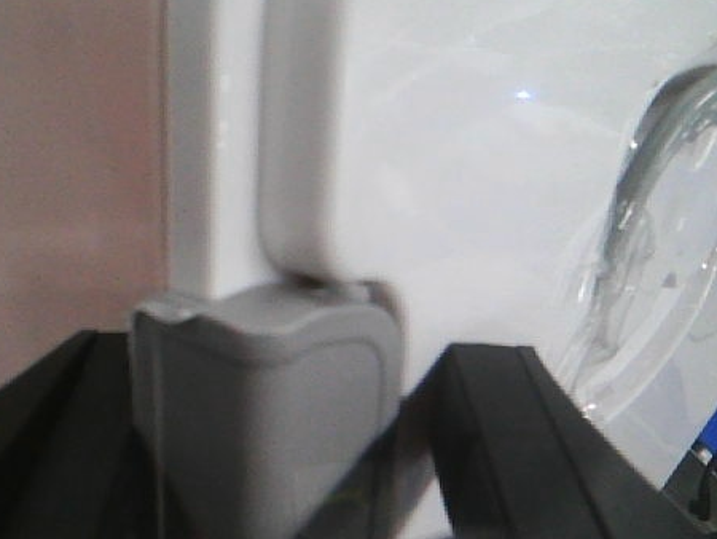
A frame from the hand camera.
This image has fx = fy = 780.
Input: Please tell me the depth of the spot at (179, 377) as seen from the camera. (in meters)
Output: about 0.089 meters
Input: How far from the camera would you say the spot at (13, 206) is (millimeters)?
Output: about 112 millimeters
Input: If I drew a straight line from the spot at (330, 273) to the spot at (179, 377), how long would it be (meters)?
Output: about 0.022 meters
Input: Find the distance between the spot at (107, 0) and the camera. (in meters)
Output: about 0.086 meters
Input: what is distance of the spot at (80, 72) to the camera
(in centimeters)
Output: about 9.3 centimeters
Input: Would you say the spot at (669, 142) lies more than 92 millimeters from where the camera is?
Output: yes
